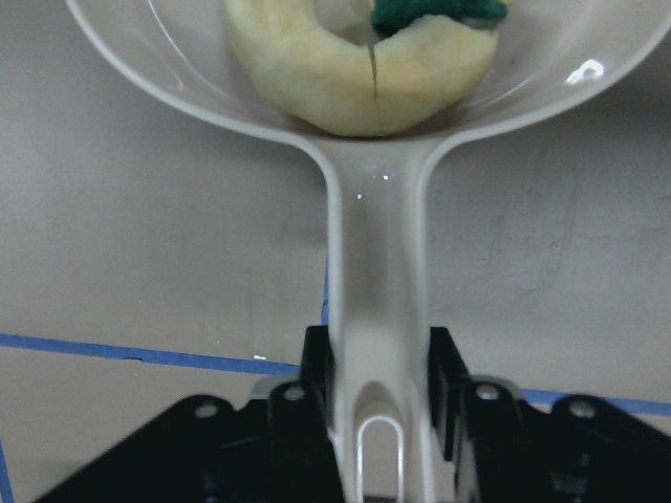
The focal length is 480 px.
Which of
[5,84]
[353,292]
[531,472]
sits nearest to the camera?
[531,472]

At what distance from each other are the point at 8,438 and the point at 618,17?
41.9 cm

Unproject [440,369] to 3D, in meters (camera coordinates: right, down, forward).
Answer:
(0.027, 0.032, 0.129)

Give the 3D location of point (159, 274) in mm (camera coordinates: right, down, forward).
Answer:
(-109, 14, 292)

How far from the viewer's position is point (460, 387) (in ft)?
0.376

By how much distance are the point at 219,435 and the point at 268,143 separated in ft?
0.649

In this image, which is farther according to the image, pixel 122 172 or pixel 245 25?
pixel 122 172

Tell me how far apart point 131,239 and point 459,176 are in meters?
0.194

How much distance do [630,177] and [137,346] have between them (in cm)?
30.6

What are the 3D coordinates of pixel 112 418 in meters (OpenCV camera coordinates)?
(-0.150, 0.111, 0.320)

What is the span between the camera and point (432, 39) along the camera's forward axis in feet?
0.559

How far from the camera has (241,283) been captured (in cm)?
29.1

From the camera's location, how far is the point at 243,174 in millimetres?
274

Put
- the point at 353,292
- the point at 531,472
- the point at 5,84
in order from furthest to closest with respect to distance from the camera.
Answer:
the point at 5,84, the point at 353,292, the point at 531,472

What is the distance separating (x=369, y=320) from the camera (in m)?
0.162

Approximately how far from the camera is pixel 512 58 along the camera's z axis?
0.201 m

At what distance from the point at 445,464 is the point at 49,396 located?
0.842ft

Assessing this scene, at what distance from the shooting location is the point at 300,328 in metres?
0.297

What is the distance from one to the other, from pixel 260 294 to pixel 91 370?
12.4 cm

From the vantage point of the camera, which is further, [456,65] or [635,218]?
[635,218]

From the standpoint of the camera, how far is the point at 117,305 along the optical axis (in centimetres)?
29.9

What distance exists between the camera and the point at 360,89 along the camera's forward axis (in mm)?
169

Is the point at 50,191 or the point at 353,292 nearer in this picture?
the point at 353,292
